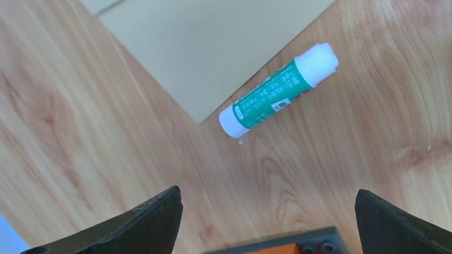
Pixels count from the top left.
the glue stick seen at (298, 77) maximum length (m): 0.08
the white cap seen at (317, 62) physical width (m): 0.02
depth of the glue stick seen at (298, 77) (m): 0.16
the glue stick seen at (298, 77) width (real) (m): 0.02
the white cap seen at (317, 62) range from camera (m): 0.16
